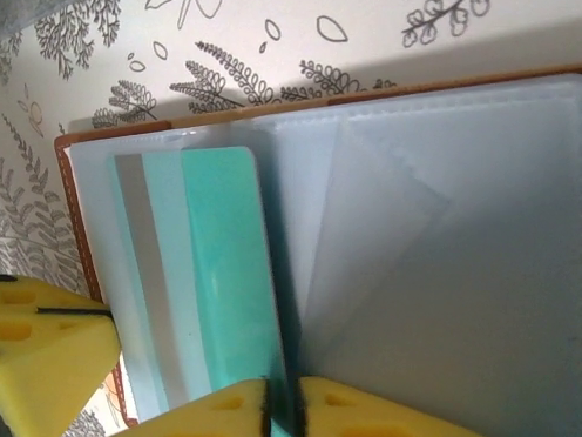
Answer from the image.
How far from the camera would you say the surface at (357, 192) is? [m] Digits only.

0.079

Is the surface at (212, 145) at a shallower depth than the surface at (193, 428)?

no

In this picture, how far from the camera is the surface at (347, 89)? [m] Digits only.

0.081

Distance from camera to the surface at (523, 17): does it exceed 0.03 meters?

yes

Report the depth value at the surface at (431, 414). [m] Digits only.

0.080

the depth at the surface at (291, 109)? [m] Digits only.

0.088

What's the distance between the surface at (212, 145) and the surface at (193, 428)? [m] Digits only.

0.054

